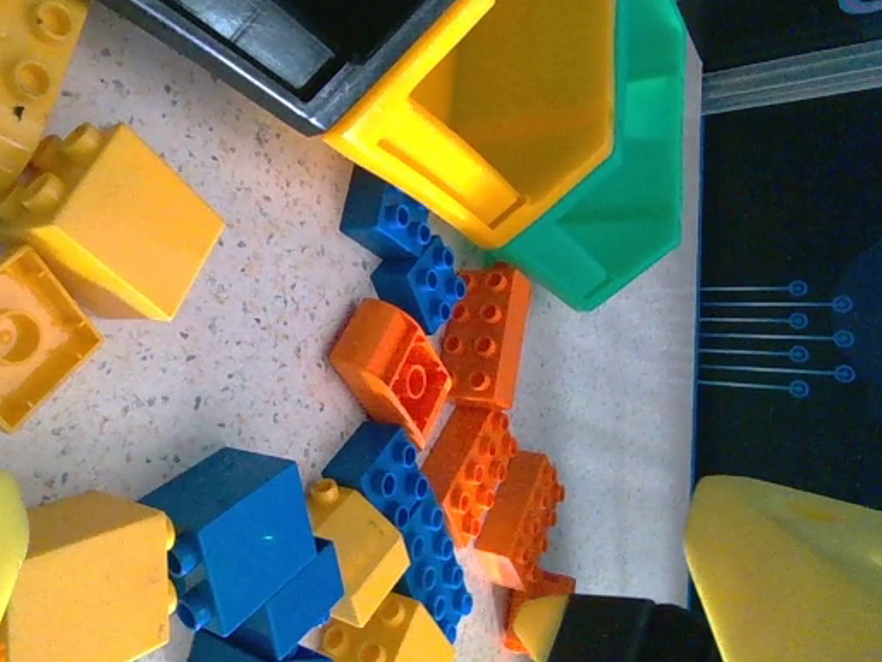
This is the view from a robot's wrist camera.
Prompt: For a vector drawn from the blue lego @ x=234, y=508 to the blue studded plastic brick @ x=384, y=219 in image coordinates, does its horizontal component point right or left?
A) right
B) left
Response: A

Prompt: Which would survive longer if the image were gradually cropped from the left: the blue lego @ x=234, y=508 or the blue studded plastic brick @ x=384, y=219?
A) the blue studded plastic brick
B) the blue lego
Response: A

